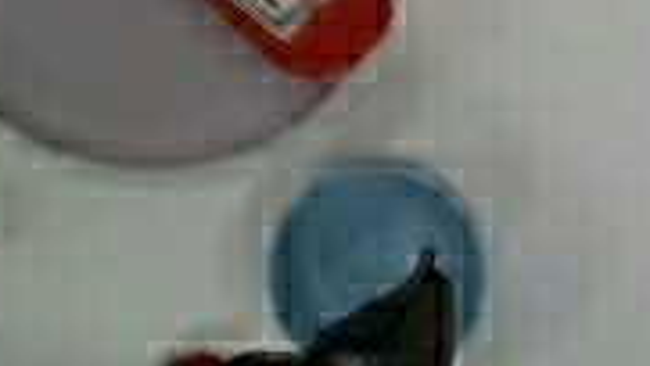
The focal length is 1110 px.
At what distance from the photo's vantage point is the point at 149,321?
22.94 inches

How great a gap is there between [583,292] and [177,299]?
0.669ft

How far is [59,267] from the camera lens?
58.8cm

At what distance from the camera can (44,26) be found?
0.57 meters

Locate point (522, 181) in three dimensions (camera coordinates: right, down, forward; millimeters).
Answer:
(99, 0, 554)

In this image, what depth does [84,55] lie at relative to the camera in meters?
0.56

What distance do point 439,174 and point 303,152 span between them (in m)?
0.07

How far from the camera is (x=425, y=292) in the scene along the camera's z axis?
14.5cm

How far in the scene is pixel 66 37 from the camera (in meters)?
0.57

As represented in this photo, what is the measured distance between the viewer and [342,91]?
1.857ft

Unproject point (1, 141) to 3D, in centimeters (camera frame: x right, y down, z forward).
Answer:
(-16.1, -2.2, 59.2)

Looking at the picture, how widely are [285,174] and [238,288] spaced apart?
6.2cm

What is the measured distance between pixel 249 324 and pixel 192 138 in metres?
0.10

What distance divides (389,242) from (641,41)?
0.16 meters

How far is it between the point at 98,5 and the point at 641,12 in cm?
27.1

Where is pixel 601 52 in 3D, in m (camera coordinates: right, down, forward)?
(0.140, -0.066, 0.549)

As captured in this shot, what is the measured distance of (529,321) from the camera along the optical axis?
0.55m

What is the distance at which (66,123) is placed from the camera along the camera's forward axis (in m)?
0.57
